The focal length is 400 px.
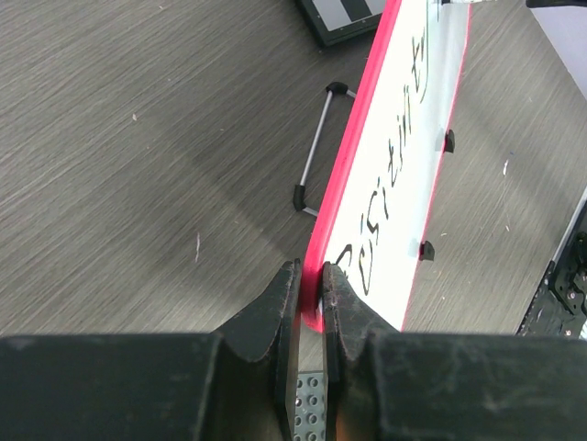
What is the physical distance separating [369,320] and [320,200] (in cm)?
32.5

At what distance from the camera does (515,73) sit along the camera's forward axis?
1.956 ft

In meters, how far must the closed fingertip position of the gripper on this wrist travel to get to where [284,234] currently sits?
0.241

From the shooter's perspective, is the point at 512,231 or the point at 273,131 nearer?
the point at 273,131

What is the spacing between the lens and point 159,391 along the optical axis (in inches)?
1.24

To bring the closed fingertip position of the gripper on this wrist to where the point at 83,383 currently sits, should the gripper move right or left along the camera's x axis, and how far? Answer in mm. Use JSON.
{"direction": "left", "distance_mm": 23}

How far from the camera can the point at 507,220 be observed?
53.6 cm

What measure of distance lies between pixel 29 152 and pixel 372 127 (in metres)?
0.274

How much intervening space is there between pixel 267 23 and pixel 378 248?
306 mm

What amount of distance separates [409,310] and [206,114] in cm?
29.9

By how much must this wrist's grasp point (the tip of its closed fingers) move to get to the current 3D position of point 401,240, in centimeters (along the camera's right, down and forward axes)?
(7.3, -0.4, 13.7)

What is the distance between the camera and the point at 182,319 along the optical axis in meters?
0.338

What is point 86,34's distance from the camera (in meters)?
0.341

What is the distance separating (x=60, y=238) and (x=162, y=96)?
14.7 centimetres

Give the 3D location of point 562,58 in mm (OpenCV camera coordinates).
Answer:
(474, -285, 667)

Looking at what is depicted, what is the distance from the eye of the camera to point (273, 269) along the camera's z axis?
0.379 m

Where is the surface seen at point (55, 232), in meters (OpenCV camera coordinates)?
(-0.180, 0.009, 0.309)

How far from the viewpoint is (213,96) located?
1.247 ft

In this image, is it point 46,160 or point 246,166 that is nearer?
point 46,160

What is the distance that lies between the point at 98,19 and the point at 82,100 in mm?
75

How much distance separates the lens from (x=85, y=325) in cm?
30.8

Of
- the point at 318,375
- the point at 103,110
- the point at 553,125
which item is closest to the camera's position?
the point at 318,375

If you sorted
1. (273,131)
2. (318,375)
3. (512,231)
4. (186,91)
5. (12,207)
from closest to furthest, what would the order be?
(318,375) → (12,207) → (186,91) → (273,131) → (512,231)

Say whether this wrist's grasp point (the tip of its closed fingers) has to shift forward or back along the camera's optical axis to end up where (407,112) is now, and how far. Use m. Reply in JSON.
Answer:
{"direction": "forward", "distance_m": 0.084}

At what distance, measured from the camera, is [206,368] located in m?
0.033

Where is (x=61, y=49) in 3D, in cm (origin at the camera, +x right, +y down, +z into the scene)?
(-18.8, -13.9, 33.1)

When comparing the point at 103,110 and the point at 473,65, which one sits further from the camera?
the point at 473,65
